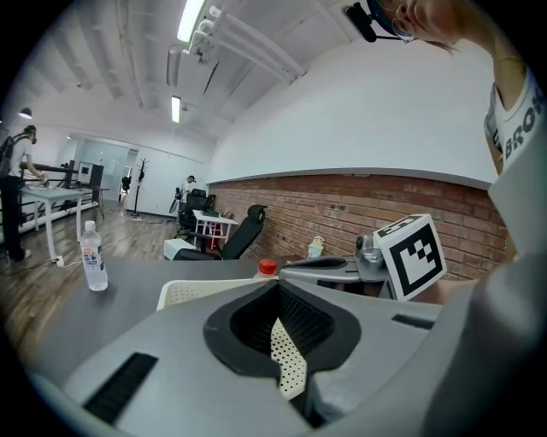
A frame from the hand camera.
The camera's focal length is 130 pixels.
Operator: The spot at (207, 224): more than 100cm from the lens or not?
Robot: yep
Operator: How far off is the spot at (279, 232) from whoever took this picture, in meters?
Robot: Estimated at 1.250m.
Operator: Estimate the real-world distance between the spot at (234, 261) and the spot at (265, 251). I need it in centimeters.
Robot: It's about 70.4cm.
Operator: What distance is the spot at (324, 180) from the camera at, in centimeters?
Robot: 94.8cm from the camera.
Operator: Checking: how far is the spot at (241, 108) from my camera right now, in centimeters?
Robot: The depth is 235.9cm.
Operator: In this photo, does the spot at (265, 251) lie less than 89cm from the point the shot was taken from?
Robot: nope
